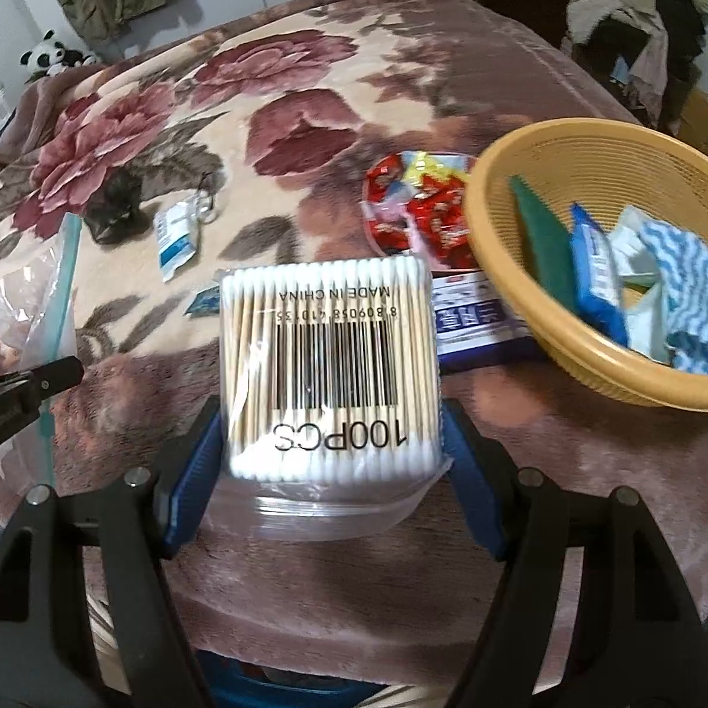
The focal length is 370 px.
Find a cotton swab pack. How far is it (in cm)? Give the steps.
Position in the image: (330, 366)
Opposite edges: (220, 409), (440, 392)
Span in the image = √((440 − 220)² + (409 − 392)²) = 221 px
Actual span ≈ 6.4 cm
Depth = focal length × actual span / span in the image = 370 × 6.4 / 221 = 10.7 cm
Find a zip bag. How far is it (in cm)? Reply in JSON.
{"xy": [32, 301], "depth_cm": 17.9}
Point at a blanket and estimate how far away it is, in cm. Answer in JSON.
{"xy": [363, 591], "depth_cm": 17.8}
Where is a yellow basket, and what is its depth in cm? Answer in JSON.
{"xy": [629, 378], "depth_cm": 11.6}
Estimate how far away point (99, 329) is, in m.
0.37
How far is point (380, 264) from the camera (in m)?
0.11
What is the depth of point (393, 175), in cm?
33.0
